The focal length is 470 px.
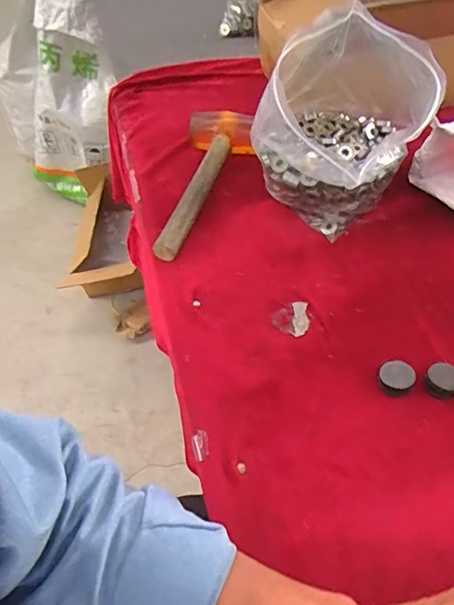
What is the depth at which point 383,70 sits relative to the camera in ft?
1.770

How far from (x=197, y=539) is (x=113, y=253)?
1338mm

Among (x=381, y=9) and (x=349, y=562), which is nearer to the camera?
(x=349, y=562)

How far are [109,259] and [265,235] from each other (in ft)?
3.470

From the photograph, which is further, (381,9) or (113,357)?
(113,357)

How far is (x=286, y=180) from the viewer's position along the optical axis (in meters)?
0.573

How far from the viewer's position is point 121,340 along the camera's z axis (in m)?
1.394

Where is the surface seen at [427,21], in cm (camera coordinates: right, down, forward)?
(25.0, -35.1, 58.9)

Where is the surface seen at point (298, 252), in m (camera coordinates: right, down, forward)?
(0.089, -0.061, 0.579)

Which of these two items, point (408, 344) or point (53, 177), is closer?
point (408, 344)

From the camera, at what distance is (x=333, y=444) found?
0.414 metres

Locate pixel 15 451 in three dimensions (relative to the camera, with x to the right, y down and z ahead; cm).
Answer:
(-14.4, 10.2, 32.5)

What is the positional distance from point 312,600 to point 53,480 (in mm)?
181

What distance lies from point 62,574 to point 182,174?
22.12 inches

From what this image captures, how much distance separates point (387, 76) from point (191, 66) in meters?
0.476

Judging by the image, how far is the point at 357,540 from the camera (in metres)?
0.364

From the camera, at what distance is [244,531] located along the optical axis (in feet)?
1.211

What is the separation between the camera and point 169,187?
72.2cm

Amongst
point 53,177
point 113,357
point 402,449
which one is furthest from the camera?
point 53,177

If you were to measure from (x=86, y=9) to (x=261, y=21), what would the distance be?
0.945 m

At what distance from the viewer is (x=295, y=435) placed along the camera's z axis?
1.400ft

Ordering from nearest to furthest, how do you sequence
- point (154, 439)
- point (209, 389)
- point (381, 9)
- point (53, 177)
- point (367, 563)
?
point (367, 563), point (209, 389), point (381, 9), point (154, 439), point (53, 177)

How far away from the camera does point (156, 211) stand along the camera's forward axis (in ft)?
2.367
